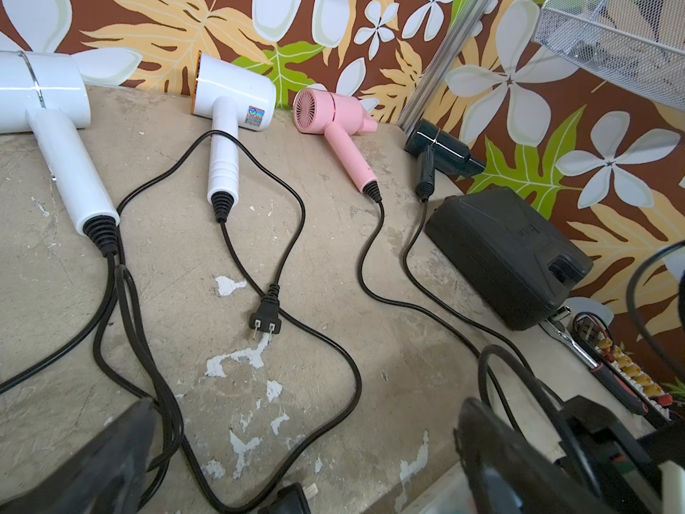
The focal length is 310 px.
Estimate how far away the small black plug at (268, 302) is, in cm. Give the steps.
Actual size: about 4.4 cm
Edge pixels: (263, 331), (272, 283)
Size in the image = sqrt((272 - 263)^2 + (331 - 283)^2) = 49 px
Distance = focal length * actual size / size in the image = 310 * 4.4 / 49 = 27.8 cm
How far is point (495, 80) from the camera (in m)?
0.644
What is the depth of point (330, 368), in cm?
27.9
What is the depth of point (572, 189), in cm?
55.9
